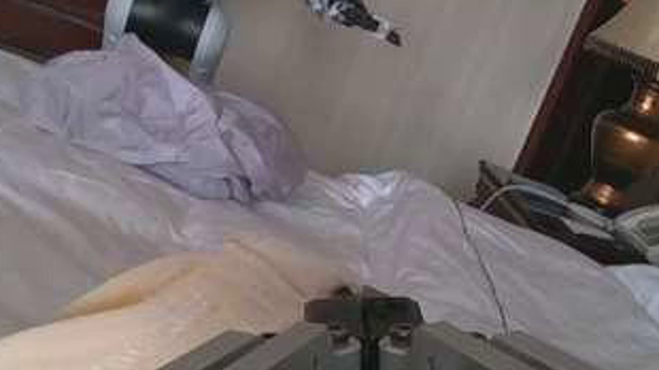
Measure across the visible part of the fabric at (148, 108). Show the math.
Physical size: about 44.5 cm
Edges: (47, 65), (304, 174)
Apparent size = sqrt((304 - 47)^2 + (174 - 65)^2) = 279 px
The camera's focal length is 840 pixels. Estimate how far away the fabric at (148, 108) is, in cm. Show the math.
Distance = focal length * physical size / apparent size = 840 * 44.5 / 279 = 134.0 cm
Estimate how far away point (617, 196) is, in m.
2.324
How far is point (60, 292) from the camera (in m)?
0.788
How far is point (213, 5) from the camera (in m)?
1.881
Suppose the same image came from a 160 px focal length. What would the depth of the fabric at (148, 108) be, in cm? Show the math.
Distance = focal length * physical size / apparent size = 160 * 44.5 / 279 = 25.5 cm
